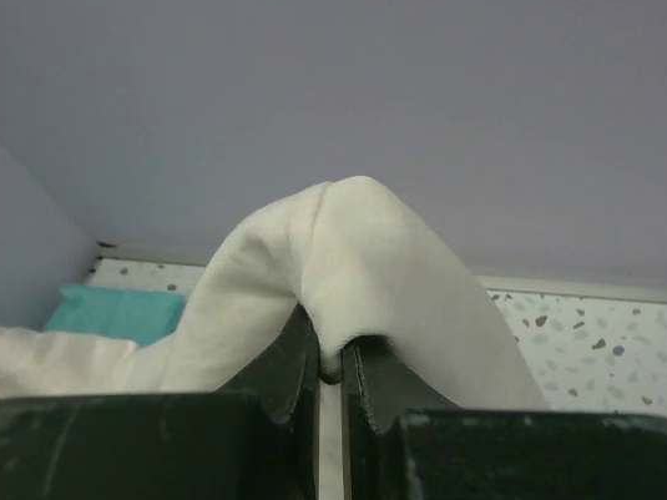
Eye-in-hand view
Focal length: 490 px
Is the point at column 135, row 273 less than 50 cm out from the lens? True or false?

false

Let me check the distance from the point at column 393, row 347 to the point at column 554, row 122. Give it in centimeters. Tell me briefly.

45.2 cm or so.

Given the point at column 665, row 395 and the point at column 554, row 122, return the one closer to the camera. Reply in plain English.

The point at column 554, row 122, by the look of it.

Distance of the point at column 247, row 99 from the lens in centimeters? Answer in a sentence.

It's 56.1 cm away.

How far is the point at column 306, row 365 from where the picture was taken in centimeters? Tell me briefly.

Roughly 9.2 cm.

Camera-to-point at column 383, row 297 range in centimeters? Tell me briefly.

Roughly 12.2 cm from the viewpoint.

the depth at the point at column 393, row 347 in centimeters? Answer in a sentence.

The depth is 11.5 cm.

